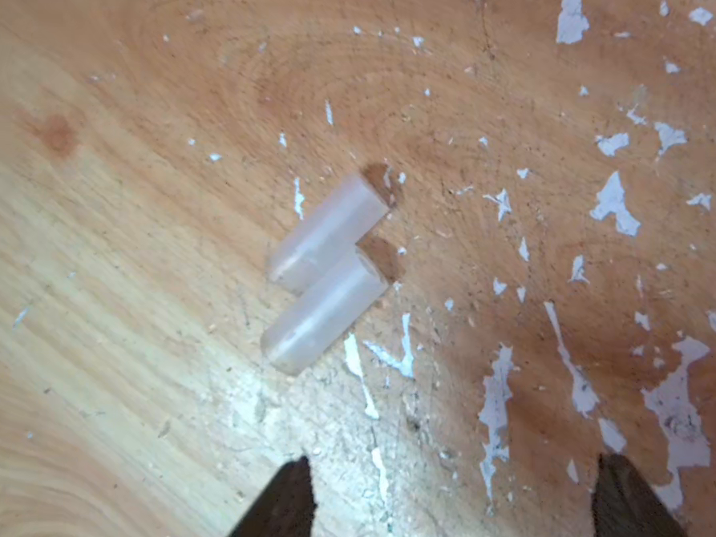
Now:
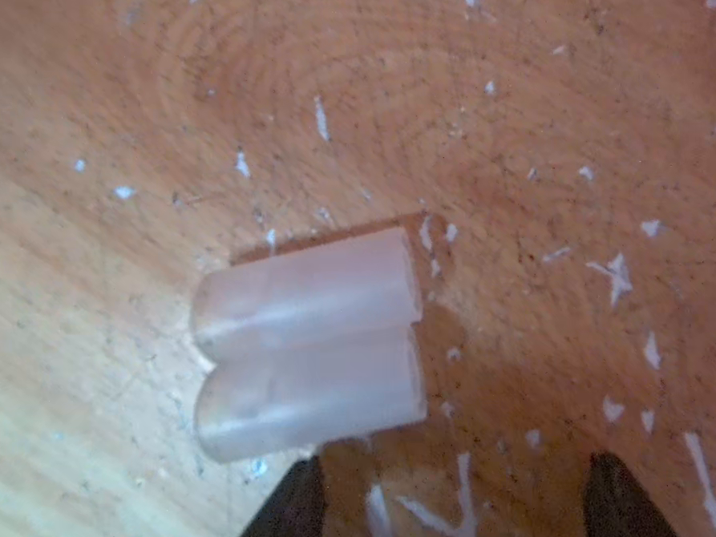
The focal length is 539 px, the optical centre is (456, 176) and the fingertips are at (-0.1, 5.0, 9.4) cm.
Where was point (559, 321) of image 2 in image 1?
[466, 231]
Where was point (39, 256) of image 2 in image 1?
[165, 195]
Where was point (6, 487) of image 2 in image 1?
[134, 333]
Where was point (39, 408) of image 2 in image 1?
[157, 285]
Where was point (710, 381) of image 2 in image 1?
[560, 268]
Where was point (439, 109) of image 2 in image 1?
[397, 105]
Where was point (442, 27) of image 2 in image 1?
[400, 59]
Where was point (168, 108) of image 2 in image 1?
[243, 108]
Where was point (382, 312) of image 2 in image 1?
[361, 227]
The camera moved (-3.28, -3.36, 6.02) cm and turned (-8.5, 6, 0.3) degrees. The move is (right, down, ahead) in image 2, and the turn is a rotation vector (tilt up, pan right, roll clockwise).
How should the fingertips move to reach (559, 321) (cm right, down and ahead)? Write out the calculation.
Same point in image 1: (466, 231)
Lens distortion: small
Without the rotation = (466, 231) rotated by (8.5, -6, -0.3) degrees = (409, 151)
Disparity in y = 151 - 321 = -170 px
Pixels from centre = 151 - 176 = -25 px
Depth = (focal length × move down - pixels from centre × move ahead) / disparity = (539 × (-3.36) - (-25) × 6.02) / (-170) = (-1811.04 - (-150.5)) / (-170) = -1660.54 / (-170) = 9.8 cm
Right of the camera = (x - centre x) × depth / focal length = (559 - 456) × 9.8 / 539 = 1.9 cm
Down from the camera = (y - centre y) × depth / focal length = (321 - 176) × 9.8 / 539 = 2.6 cm
From the fingertips = (right, down, depth) - fingertips = (1.9, 2.6, 9.8) - (-0.1, 5.0, 9.4) = (2.0, -2.4, 0.4) cm
Would the fingertips close on that exact spot? no
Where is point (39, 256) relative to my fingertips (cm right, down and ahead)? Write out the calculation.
Same point in image 1: (165, 195)
Lens distortion: small
Without the rotation = (165, 195) rotated by (8.5, -6, -0.3) degrees = (85, 115)
Disparity in y = 115 - 256 = -141 px
Pixels from centre = 115 - 176 = -61 px
Depth = (focal length × move down - pixels from centre × move ahead) / disparity = (539 × (-3.36) - (-61) × 6.02) / (-141) = (-1811.04 - (-367.22)) / (-141) = -1443.82 / (-141) = 10.2 cm
Right of the camera = (x - centre x) × depth / focal length = (39 - 456) × 10.2 / 539 = -7.9 cm
Down from the camera = (y - centre y) × depth / focal length = (256 - 176) × 10.2 / 539 = 1.5 cm
From the fingertips = (right, down, depth) - fingertips = (-7.9, 1.5, 10.2) - (-0.1, 5.0, 9.4) = (-7.8, -3.5, 0.8) cm
Would the fingertips close on that exact spot? no
